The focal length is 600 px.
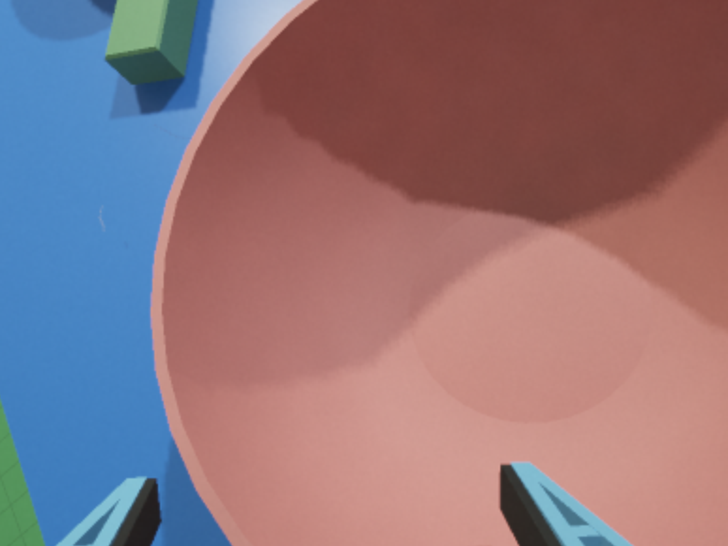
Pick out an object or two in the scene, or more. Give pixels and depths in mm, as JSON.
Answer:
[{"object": "bowl", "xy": [567, 285], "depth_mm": 165}]

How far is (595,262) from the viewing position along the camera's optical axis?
6.47 inches

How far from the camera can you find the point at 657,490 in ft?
0.448

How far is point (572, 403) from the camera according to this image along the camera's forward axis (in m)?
0.156

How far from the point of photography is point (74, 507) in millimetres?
193

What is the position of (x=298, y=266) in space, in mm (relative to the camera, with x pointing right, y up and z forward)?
(-19, 2, 170)

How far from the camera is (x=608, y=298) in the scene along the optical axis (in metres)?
0.161

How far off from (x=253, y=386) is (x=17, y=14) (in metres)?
0.243

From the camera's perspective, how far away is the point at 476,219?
17.7 cm

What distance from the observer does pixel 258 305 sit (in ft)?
0.524

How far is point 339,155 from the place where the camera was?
17.3 cm

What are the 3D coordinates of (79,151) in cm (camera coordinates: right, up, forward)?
(-11.7, 5.0, 23.9)
